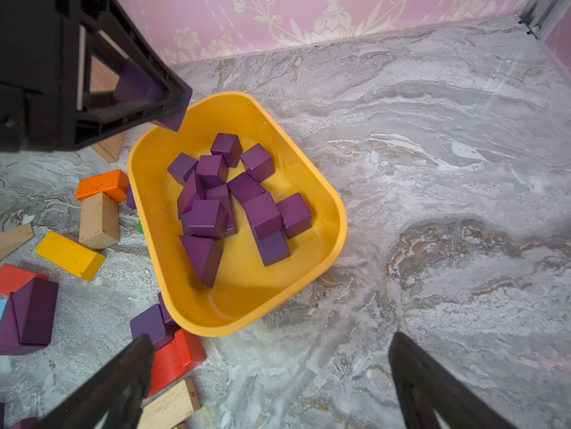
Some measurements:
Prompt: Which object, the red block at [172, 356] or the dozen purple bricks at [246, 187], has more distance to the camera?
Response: dozen purple bricks

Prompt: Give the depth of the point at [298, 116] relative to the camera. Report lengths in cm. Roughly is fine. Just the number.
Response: 35

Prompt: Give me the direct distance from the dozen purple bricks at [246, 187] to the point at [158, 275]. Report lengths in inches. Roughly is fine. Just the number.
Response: 5

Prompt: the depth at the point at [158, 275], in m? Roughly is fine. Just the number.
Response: 0.19

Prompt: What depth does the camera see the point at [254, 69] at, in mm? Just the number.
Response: 418

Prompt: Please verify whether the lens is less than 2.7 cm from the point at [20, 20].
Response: No

